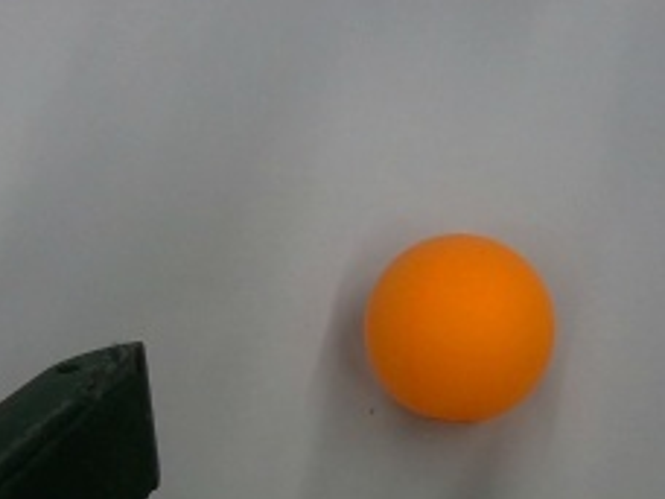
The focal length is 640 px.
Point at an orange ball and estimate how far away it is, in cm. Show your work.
Position in the image: (456, 310)
Opposite edges: (366, 328), (552, 328)
Span in pixels = 552 - 366 = 186 px
True span ≈ 3.8 cm
Depth = focal length · true span / span in pixels = 640 · 3.8 / 186 = 13.1 cm
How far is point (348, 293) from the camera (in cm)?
16.0
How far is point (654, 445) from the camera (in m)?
0.16
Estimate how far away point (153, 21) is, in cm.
17.4
